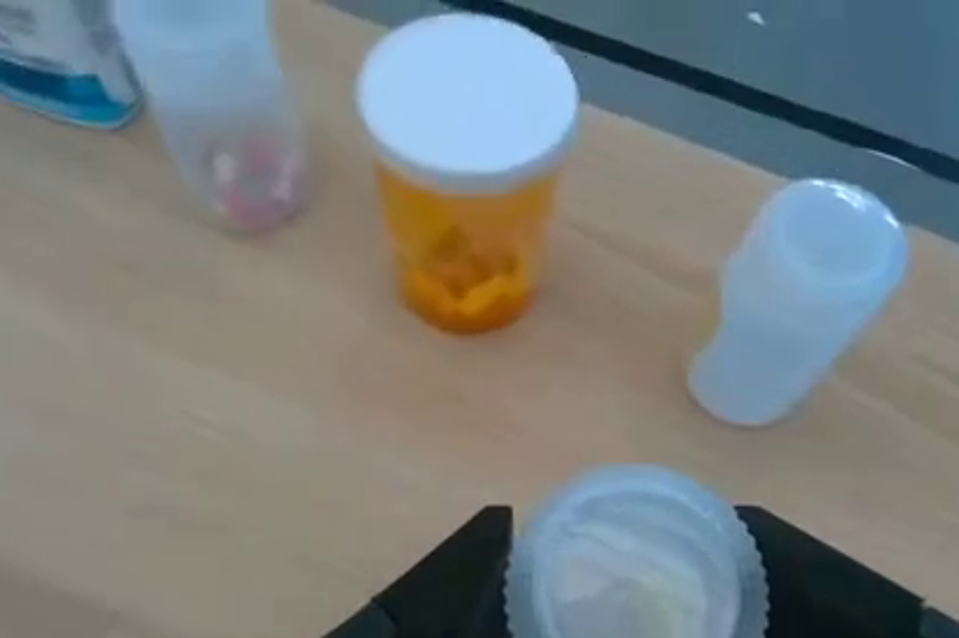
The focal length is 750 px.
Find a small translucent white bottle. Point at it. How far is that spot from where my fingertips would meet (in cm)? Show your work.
Where the fingertips would meet: pixel (622, 538), depth ≈ 10.9 cm
Small translucent white bottle: pixel (814, 269), depth ≈ 15.4 cm
Forward = object depth − fingertip depth = 15.4 − 10.9 = 4.5 cm
Right of the fingertips ≈ 4.4 cm
Down from the fingertips ≈ -4.8 cm
Distance = √(forward² + right² + down²) = √(4.5² + 4.4² + (-4.8)²) = 7.9 cm
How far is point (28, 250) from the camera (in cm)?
20.3
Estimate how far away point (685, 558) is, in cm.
9.3
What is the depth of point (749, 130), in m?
1.658
